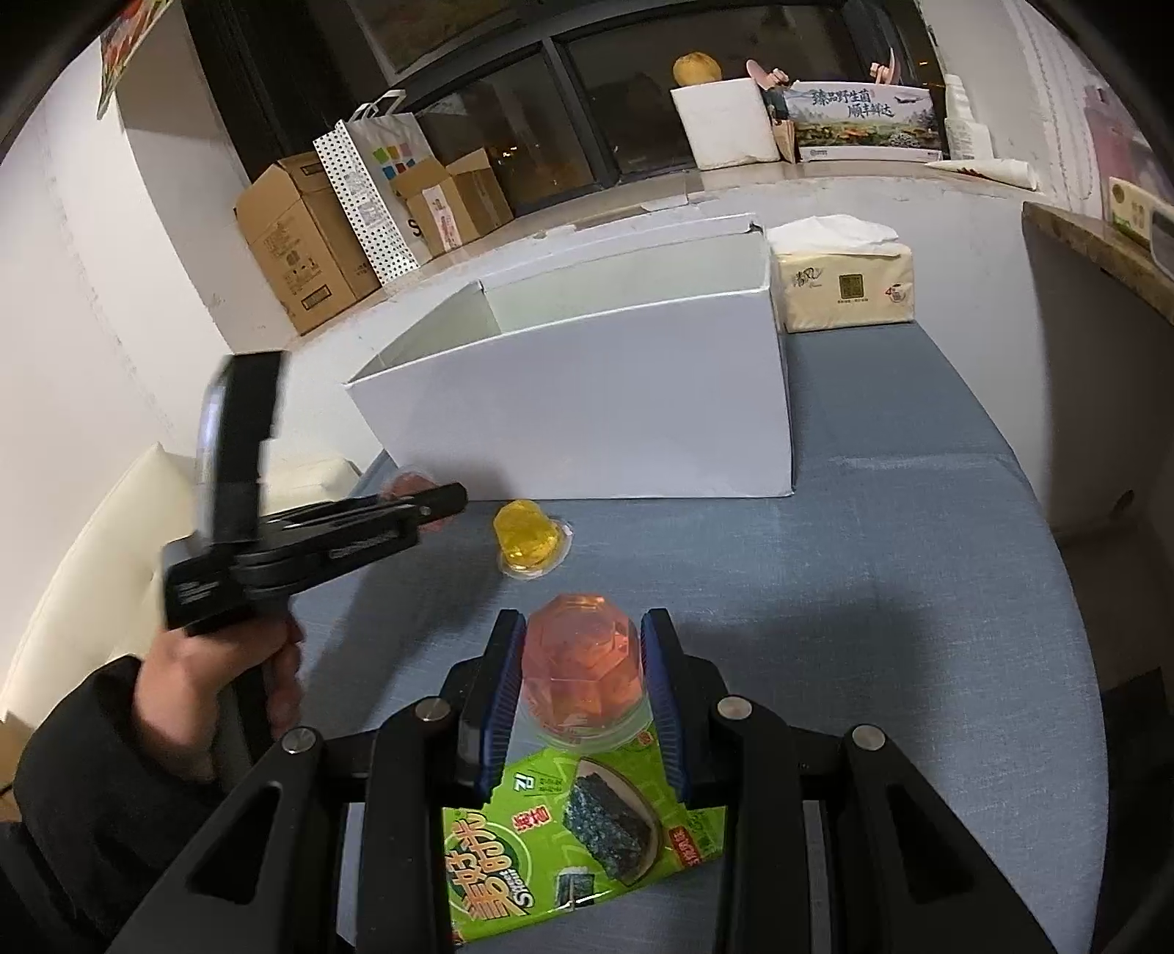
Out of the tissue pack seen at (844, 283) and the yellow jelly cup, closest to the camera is the yellow jelly cup.
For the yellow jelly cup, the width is 4.7 centimeters.
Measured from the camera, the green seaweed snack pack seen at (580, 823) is 13.8 centimeters away.
